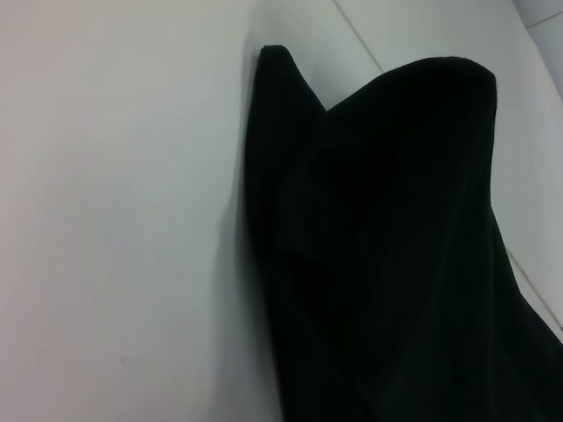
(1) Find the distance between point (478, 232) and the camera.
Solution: 255 mm.
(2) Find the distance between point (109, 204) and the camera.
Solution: 169 mm.
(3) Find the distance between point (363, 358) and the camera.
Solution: 200 mm.
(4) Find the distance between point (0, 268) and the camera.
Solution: 137 mm.
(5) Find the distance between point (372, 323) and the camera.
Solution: 206 mm.
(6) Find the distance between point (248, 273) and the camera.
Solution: 211 mm.
